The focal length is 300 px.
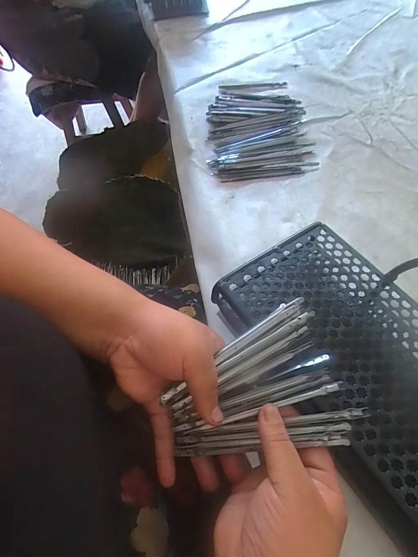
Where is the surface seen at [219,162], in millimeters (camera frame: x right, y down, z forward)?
(17, -187, 489)

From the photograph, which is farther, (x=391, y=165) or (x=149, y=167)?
(x=149, y=167)

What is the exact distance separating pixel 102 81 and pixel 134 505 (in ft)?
3.386

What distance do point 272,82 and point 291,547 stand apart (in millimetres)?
684

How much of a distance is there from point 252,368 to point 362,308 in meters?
0.122

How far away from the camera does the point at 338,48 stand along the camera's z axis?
0.654m

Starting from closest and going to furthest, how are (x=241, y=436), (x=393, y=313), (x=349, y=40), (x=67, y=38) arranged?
(x=241, y=436) < (x=393, y=313) < (x=349, y=40) < (x=67, y=38)

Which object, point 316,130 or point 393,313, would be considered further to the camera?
point 316,130

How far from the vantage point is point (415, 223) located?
16.55 inches

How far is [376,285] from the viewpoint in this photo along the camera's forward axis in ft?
0.978

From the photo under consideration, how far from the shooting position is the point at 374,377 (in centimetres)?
25.1

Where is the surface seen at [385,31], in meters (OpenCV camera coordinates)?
(0.394, -0.553, 0.678)

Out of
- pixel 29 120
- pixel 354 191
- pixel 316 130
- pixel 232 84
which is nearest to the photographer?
pixel 354 191

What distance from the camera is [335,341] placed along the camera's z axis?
0.266 metres

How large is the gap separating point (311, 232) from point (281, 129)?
270 millimetres

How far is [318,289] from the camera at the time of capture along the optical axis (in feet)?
0.960

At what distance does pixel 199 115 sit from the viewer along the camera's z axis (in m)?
0.550

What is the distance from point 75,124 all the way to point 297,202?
1.076 metres

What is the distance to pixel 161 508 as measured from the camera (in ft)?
0.761

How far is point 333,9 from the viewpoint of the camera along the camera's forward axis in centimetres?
73.1

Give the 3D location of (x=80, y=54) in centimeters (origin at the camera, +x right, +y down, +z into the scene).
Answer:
(-33.8, -59.2, 80.0)

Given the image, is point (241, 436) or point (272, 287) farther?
point (272, 287)

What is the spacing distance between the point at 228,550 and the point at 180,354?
12.6 cm
